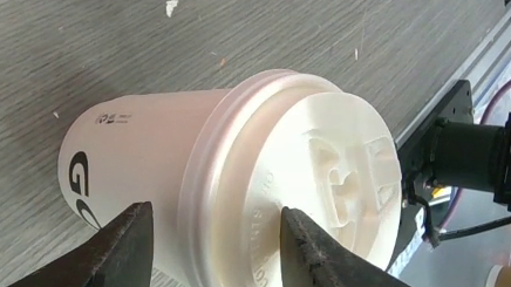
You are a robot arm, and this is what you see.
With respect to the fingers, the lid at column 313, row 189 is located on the right.
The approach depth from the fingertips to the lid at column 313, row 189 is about 0.5 inches.
